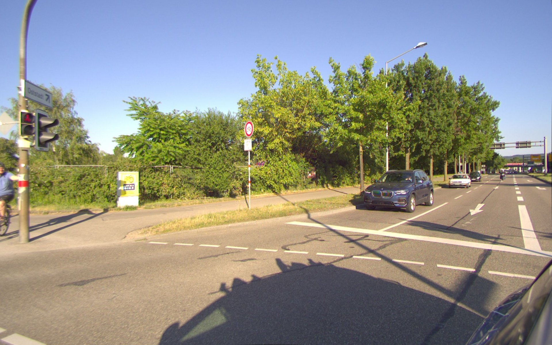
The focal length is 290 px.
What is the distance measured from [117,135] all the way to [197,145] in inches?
184

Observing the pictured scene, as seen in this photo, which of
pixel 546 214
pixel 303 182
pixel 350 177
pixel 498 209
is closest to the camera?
pixel 546 214

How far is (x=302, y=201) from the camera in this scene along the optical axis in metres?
14.2

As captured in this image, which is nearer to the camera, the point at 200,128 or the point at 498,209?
the point at 498,209

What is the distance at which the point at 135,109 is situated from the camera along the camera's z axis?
55.5 ft

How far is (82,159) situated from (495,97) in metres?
53.1

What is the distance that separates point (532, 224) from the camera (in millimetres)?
8111

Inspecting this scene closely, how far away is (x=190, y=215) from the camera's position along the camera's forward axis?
407 inches

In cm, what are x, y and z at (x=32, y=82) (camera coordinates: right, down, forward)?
(-575, -199, 682)

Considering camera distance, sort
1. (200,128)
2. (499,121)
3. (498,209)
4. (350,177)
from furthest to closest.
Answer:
(499,121) > (350,177) > (200,128) > (498,209)

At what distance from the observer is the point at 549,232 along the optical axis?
697 centimetres

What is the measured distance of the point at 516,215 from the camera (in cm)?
980

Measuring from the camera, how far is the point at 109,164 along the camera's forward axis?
15337 millimetres

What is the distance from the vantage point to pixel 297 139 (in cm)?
2048

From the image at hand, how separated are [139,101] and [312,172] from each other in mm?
13146

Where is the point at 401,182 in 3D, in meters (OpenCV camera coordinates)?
(5.40, 0.54, 11.93)

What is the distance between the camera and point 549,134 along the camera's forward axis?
5183cm

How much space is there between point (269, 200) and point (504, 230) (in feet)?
32.2

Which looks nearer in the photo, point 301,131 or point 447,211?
point 447,211

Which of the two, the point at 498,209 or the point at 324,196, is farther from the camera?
the point at 324,196

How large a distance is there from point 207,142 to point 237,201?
4300 mm

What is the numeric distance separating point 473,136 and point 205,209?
4133 cm

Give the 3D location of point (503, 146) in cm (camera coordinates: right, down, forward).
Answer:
(4561, -429, 5629)
